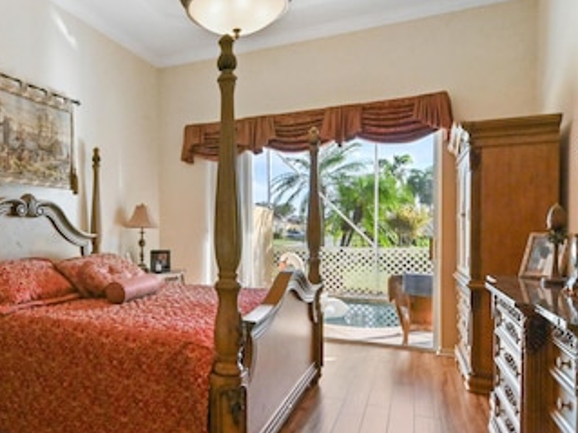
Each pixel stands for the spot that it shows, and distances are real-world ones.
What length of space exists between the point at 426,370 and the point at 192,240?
8.59ft

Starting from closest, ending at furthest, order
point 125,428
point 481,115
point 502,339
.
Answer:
point 125,428 → point 502,339 → point 481,115

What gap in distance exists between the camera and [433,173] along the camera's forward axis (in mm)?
4652

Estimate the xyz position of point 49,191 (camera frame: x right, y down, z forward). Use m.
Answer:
(-2.00, -0.22, 3.46)

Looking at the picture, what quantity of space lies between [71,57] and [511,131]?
345 centimetres

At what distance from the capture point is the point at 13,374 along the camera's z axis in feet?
6.59

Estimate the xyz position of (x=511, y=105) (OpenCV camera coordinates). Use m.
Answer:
(1.75, -0.90, 4.40)

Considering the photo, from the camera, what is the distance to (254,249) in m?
5.11

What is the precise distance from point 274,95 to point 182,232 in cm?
179

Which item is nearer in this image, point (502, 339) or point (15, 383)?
point (15, 383)

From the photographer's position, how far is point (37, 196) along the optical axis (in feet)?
10.9

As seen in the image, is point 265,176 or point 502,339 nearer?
point 502,339

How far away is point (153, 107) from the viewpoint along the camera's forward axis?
16.6ft

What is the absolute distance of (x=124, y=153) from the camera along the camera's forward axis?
177 inches

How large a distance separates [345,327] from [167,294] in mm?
2690

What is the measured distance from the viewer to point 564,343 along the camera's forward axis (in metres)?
1.87

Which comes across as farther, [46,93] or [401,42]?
[401,42]

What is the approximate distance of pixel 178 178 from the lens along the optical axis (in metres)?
5.11

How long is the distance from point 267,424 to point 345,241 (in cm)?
294

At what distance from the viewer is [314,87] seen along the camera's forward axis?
15.6ft

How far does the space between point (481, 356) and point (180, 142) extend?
350 cm

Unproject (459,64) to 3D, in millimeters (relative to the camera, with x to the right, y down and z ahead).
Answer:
(1373, -1303, 4483)

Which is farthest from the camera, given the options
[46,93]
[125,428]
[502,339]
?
[46,93]
